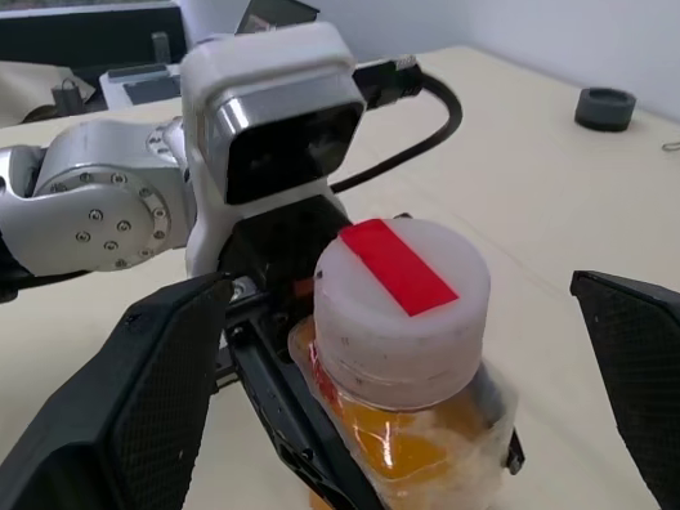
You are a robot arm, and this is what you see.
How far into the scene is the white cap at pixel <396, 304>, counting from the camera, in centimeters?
10.8cm.
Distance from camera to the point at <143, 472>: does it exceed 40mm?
Yes.
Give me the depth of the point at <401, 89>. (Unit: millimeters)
165mm.
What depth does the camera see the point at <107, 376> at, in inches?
2.6in.
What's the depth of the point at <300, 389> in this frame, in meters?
0.134m.
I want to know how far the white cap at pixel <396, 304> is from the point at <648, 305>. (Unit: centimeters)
4.7cm.
